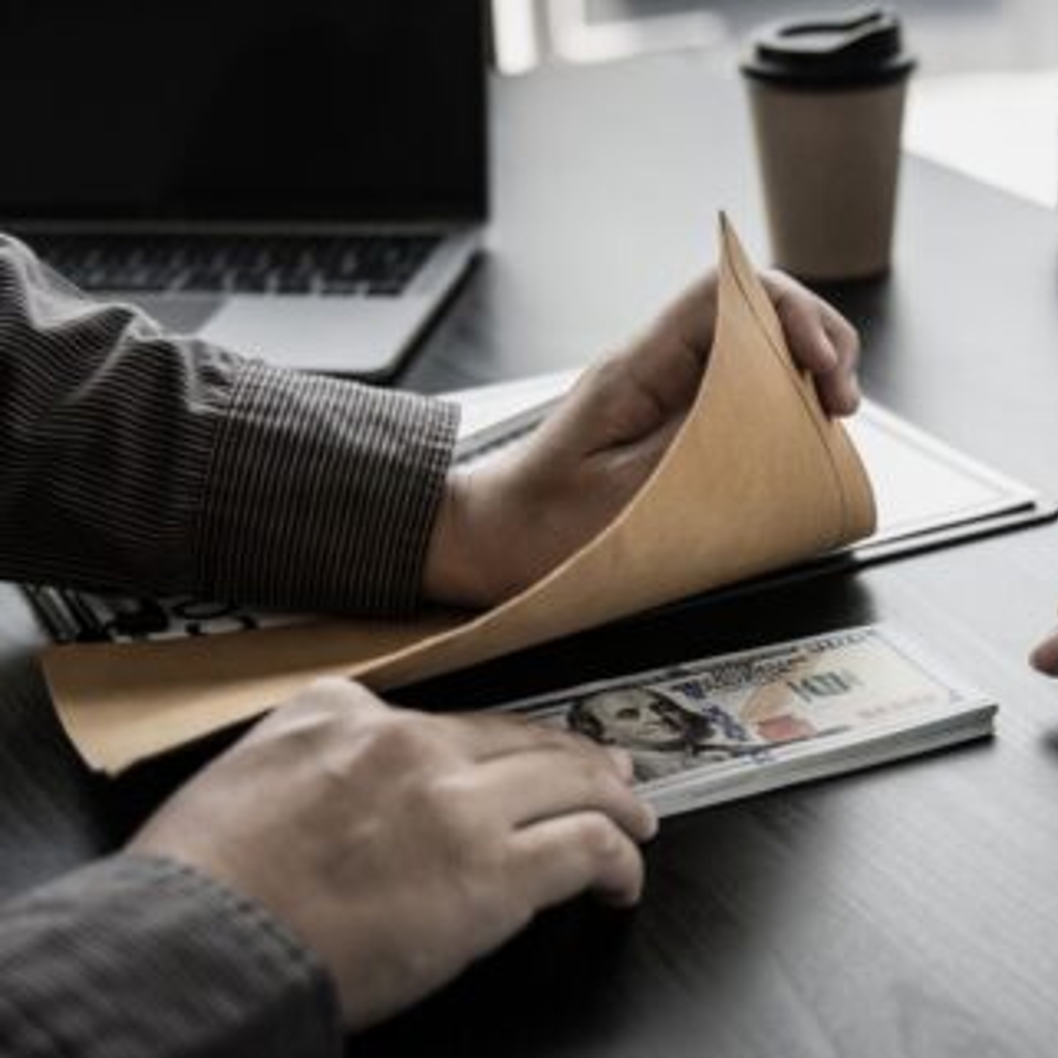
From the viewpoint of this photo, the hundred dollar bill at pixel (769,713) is 0.763 metres away.
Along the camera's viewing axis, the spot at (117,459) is 0.825 metres out.
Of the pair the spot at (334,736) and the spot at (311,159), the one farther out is the spot at (311,159).
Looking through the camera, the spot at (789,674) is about 0.782 metres away.
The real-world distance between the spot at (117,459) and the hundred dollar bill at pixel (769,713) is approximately 0.212 metres.
